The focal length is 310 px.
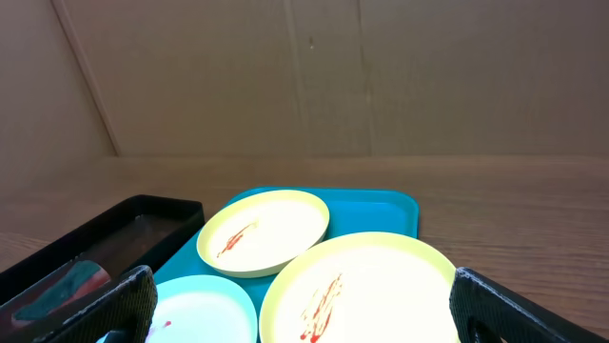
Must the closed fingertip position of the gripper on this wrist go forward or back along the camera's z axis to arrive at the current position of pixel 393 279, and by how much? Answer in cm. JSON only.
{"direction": "forward", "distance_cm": 21.4}

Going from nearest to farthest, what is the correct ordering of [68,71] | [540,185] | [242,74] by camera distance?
[540,185]
[242,74]
[68,71]

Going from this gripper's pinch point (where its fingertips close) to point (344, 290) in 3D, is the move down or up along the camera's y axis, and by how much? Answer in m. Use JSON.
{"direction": "down", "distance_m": 0.086}

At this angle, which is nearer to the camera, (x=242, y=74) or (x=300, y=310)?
(x=300, y=310)

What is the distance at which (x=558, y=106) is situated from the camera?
478mm

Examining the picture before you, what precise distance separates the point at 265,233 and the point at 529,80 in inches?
18.53

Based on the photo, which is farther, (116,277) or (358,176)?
(358,176)

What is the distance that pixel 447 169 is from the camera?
52.5 cm

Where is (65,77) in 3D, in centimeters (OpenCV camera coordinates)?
(-70.5, -27.6, 91.0)

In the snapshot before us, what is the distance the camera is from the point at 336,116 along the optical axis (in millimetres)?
634

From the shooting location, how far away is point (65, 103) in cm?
91.4

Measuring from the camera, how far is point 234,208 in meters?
0.49

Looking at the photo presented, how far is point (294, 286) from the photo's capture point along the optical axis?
32.4 cm

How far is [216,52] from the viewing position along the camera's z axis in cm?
68.7

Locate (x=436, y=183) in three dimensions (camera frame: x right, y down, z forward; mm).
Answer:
(214, 21, 489)

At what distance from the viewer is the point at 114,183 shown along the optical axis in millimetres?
761

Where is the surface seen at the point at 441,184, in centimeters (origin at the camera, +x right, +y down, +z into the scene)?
(21.9, 2.2, 48.4)

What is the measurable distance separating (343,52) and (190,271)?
1.478 ft

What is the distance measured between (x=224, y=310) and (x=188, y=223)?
0.16m

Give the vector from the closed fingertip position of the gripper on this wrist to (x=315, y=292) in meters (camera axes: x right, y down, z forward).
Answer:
(0.014, 0.090, 0.220)

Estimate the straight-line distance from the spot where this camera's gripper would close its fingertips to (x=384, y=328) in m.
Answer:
0.21

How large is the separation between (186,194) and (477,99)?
0.56 m

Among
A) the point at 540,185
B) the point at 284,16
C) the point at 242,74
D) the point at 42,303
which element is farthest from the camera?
the point at 242,74

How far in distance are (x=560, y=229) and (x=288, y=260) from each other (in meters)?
0.31

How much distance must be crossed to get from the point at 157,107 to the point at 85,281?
0.56m

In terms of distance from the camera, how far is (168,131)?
85.3cm
